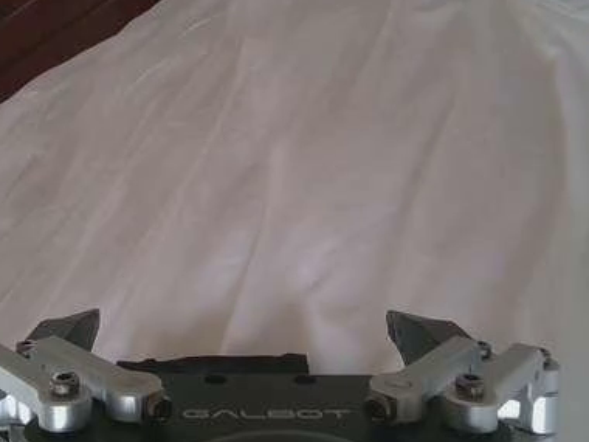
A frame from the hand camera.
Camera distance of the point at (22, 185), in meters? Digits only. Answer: 0.819
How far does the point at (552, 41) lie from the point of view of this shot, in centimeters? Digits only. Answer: 48.2
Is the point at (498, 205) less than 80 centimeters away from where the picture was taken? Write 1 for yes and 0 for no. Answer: 1
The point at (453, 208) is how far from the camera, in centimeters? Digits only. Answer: 40.0
